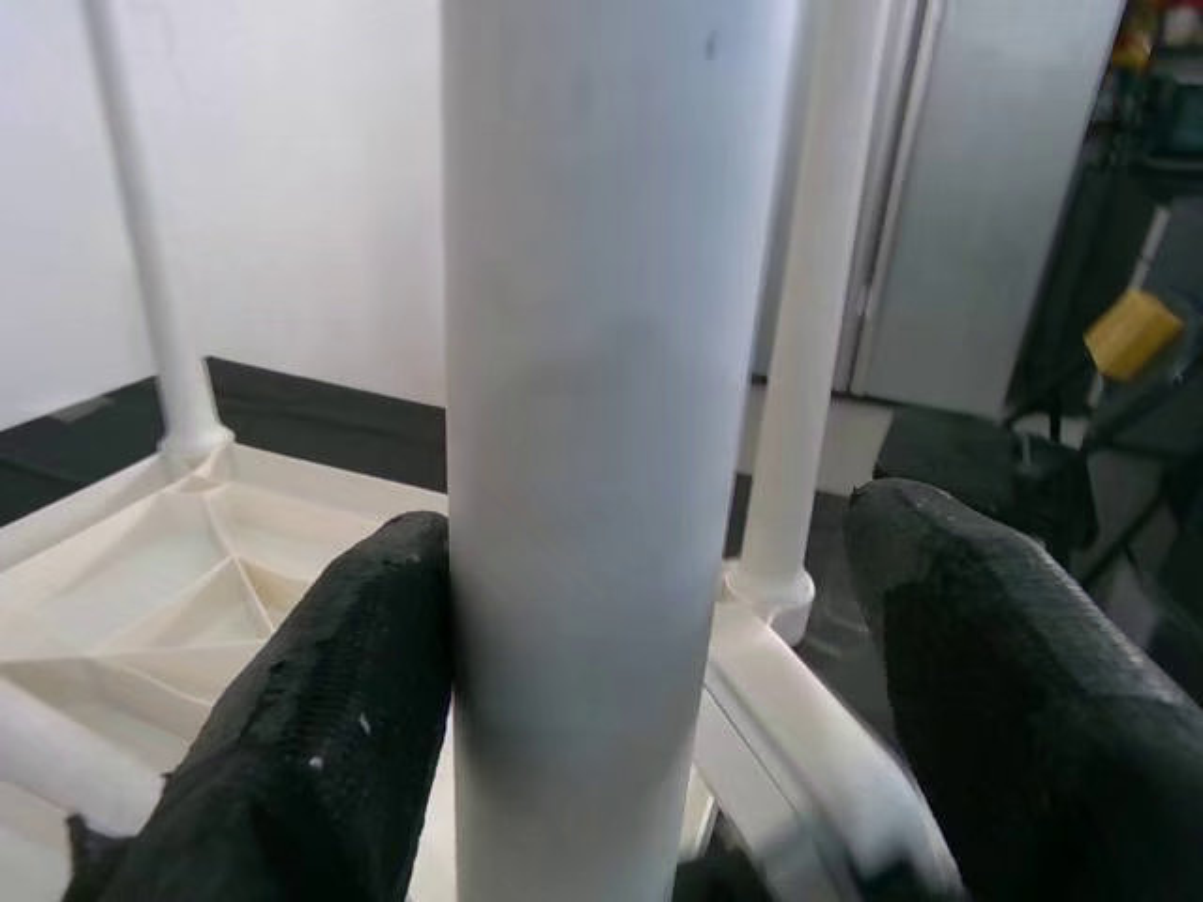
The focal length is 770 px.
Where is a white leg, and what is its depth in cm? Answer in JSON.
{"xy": [615, 123], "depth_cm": 6.4}
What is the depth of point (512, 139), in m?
0.066
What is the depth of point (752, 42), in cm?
6.4
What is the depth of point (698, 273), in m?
0.069
